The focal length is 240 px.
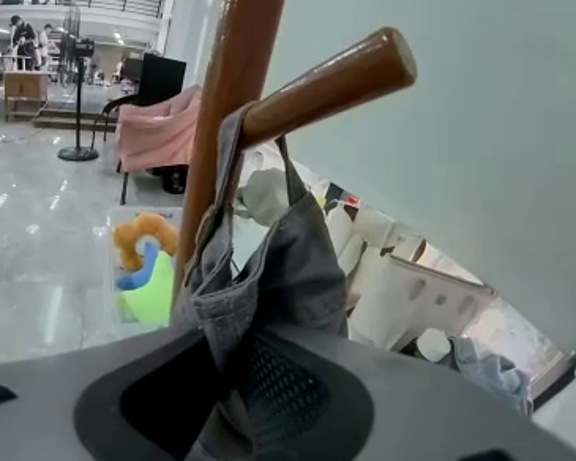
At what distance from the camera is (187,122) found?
1494 millimetres

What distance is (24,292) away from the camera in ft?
2.06

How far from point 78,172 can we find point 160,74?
4.084ft

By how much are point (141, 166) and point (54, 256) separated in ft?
2.86

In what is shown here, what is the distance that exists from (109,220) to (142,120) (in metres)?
0.84

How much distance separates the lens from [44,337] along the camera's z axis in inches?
22.30

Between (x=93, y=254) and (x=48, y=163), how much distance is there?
5.060 feet

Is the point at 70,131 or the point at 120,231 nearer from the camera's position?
the point at 120,231

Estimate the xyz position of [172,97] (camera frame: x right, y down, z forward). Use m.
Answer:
(-1.106, -1.343, 1.956)

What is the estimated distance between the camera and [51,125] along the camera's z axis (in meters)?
2.19

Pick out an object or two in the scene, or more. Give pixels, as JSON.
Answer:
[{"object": "wooden coat stand", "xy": [251, 16]}]

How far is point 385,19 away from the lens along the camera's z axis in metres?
0.69

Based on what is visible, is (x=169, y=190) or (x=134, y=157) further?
(x=169, y=190)

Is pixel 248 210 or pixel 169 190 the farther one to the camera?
pixel 169 190

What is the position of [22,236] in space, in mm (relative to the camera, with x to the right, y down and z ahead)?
(-1455, 76, 819)

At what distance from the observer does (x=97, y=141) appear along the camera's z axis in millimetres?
2308

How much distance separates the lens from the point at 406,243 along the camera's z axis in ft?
2.52

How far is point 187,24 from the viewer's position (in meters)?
2.28
